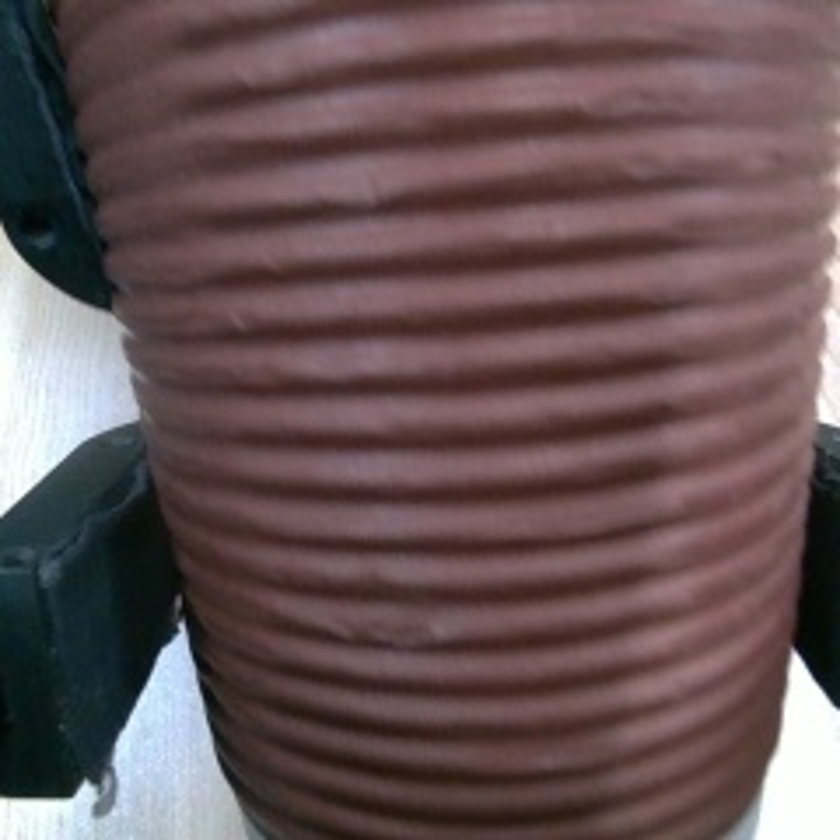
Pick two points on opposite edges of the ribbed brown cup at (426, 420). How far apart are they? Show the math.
Physical size ≈ 5.8 cm
Endpoints: (145, 420), (813, 420)
Size in the image = 813 - 145 = 668 px
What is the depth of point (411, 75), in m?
0.05
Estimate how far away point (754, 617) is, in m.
0.06
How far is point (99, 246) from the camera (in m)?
0.08
